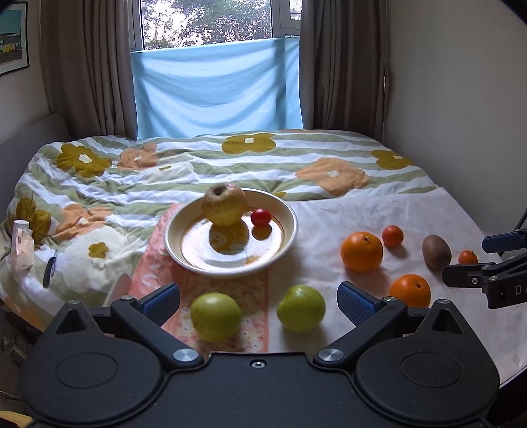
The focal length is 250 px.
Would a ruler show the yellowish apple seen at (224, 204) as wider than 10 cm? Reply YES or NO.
NO
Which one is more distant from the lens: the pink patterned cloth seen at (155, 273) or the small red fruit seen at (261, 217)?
small red fruit
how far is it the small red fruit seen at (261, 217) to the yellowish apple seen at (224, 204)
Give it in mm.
63
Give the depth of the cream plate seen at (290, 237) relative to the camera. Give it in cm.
34.1
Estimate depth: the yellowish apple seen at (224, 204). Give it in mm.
363
